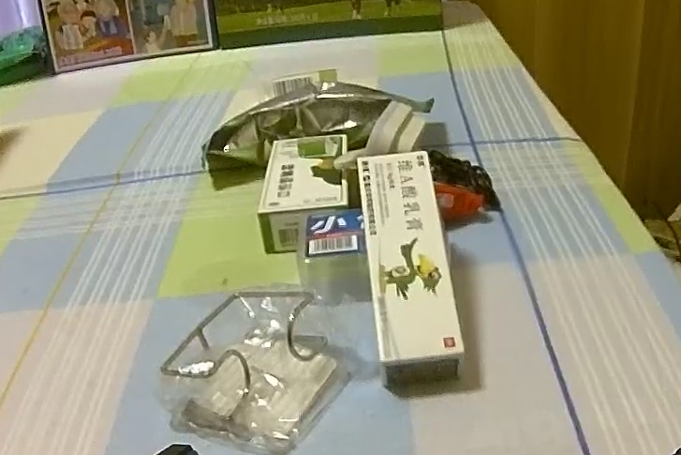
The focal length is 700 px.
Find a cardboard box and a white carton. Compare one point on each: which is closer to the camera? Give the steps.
Cardboard box: at (303, 183), depth ≈ 46.0 cm
White carton: at (417, 323), depth ≈ 33.6 cm
Depths: 33.6 < 46.0
Closer to the camera: white carton
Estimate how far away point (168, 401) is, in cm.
33.7
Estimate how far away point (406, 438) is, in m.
0.319
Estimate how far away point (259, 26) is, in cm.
79.4
